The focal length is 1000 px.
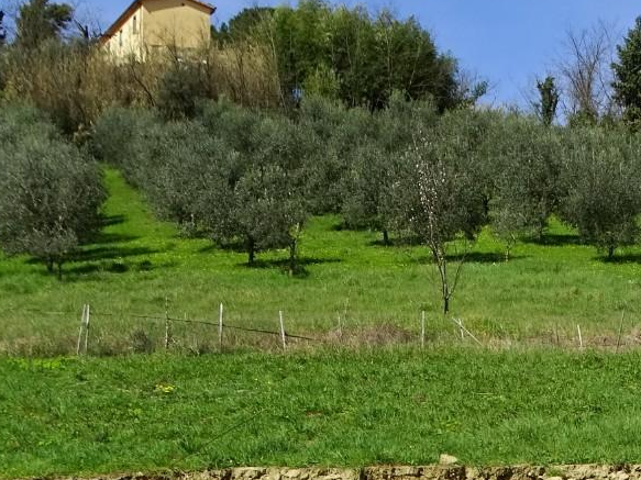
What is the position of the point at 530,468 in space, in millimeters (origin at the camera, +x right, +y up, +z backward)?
(2587, -2812, -12082)

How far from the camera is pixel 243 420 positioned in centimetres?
1435

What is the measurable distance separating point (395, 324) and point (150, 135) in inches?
1573

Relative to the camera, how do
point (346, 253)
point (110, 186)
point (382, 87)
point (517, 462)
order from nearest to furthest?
point (517, 462) → point (346, 253) → point (110, 186) → point (382, 87)

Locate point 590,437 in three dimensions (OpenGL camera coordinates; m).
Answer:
(3.65, -2.67, -13.22)

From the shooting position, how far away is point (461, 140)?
58.4 m

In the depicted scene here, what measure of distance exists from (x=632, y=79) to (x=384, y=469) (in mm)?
70026

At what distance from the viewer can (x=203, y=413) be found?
14.8 m

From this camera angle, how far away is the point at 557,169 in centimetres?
5017

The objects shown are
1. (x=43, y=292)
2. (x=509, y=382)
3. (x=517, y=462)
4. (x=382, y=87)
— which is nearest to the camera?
(x=517, y=462)

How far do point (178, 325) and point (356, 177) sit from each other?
27.4 metres

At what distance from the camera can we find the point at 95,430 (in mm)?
13815

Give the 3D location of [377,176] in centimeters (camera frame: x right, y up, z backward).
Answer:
(285, 313, -4909)

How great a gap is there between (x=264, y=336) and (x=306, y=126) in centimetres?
4218

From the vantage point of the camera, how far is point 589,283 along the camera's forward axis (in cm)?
3524

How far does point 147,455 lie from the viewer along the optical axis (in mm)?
12383

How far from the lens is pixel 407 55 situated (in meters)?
75.7

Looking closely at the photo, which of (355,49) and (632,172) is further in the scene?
(355,49)

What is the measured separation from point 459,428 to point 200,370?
5.97 metres

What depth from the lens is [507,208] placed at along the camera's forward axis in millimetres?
45161

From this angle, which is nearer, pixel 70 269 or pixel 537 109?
pixel 70 269

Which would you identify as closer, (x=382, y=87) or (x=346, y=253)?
(x=346, y=253)

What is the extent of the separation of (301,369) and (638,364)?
648cm
